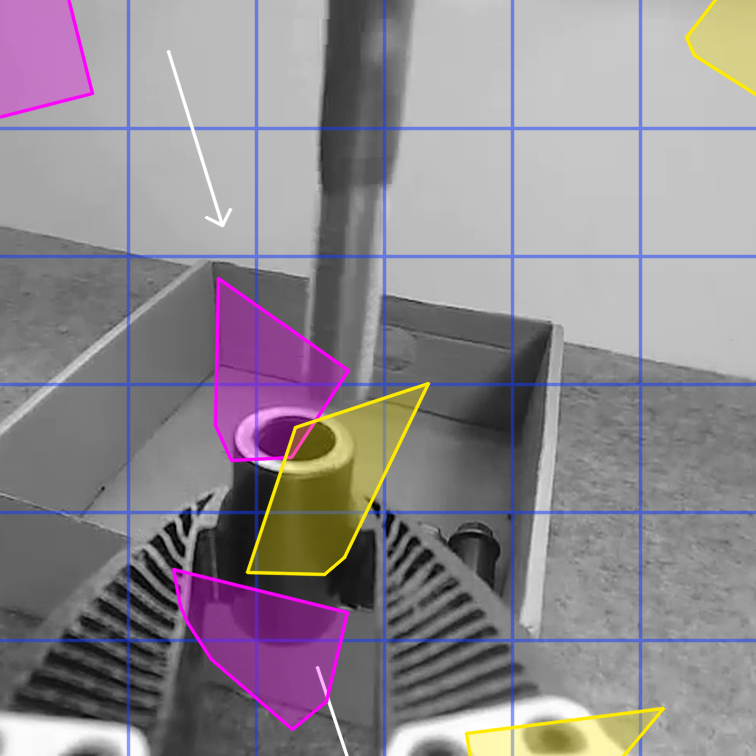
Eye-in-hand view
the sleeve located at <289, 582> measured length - 4.0 centimetres.
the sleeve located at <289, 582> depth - 11.3 centimetres.
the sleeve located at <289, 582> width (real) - 2.3 centimetres.
